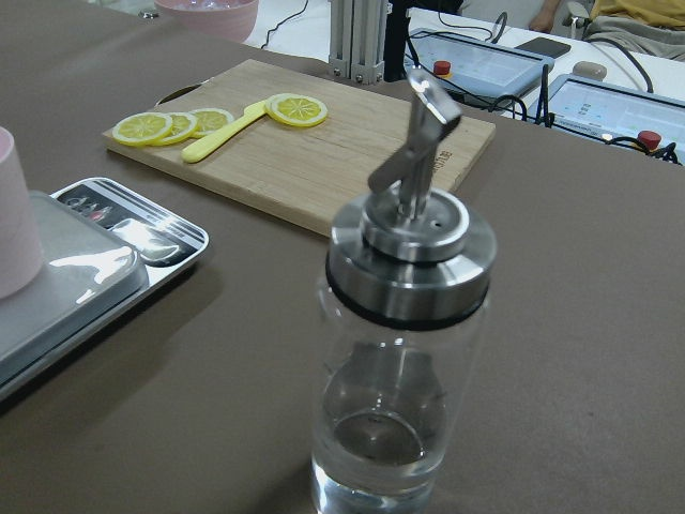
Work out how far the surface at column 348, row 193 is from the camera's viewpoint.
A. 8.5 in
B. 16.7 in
B
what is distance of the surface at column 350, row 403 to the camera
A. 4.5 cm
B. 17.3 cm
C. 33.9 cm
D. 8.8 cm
B
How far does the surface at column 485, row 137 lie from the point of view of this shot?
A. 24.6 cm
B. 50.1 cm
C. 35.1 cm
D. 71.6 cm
B
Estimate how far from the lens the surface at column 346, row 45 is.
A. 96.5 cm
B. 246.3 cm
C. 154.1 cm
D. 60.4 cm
D
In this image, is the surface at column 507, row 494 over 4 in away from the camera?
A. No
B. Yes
B
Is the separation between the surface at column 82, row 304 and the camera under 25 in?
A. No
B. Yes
B
